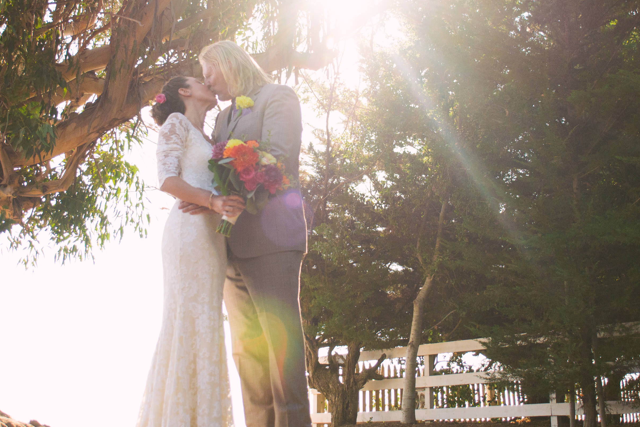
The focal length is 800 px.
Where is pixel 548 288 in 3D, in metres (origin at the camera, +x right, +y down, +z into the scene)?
(2.51, 0.81, 8.91)

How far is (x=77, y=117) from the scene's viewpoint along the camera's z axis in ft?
27.0

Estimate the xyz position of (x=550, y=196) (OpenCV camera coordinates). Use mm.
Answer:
(2619, -196, 9181)

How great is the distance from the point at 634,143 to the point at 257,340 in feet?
20.3

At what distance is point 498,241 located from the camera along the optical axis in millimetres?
9803

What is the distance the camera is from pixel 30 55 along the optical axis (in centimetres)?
738

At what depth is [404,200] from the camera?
37.3ft

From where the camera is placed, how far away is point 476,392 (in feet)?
36.9

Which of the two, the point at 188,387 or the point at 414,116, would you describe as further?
the point at 414,116

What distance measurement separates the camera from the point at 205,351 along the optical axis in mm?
3759

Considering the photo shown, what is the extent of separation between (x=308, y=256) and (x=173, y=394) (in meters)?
8.71

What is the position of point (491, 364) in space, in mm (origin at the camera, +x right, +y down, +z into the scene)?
(2115, 1857, 10040)

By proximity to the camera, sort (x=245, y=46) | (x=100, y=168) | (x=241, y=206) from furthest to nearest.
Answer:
1. (x=100, y=168)
2. (x=245, y=46)
3. (x=241, y=206)

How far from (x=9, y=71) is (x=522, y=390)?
713 centimetres

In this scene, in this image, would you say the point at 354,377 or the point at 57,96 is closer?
the point at 57,96

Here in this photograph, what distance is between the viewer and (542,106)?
9.50 meters

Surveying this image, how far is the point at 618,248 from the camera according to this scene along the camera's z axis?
8799 mm

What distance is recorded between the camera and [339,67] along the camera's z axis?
34.1 ft

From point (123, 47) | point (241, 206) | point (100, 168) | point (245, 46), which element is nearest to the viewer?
point (241, 206)

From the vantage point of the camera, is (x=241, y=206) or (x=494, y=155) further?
(x=494, y=155)

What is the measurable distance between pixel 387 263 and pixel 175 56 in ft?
15.5

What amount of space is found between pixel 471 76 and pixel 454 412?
4638 mm

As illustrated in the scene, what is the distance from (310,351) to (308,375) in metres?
1.17
